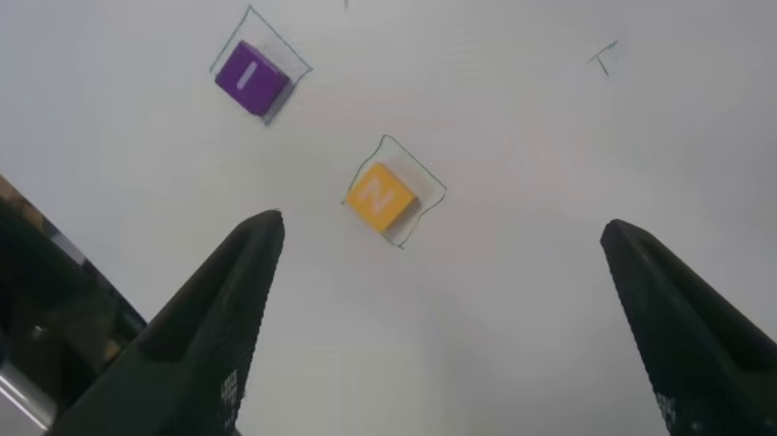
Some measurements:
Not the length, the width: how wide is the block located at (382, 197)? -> The block located at (382, 197): about 3.2 cm.
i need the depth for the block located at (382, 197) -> Approximately 25.7 cm.
